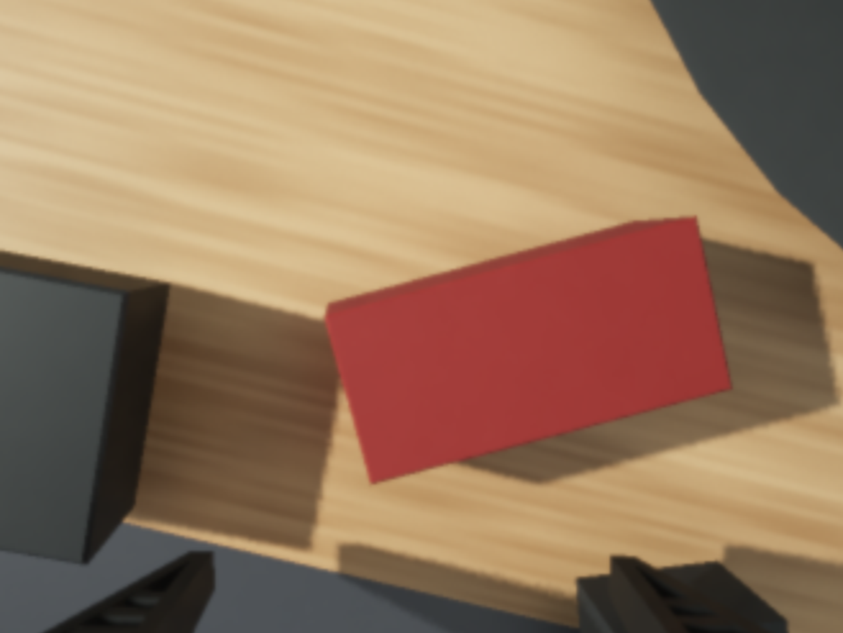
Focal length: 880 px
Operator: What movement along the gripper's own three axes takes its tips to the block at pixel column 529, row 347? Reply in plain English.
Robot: For the tool tip to get to the block at pixel column 529, row 347, move it 0.017m right, 0.037m up and 0.004m back.
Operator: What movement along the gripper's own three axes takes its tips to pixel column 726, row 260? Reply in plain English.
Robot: For the tool tip to get to pixel column 726, row 260, move it 0.057m right, 0.049m up and 0.030m forward.
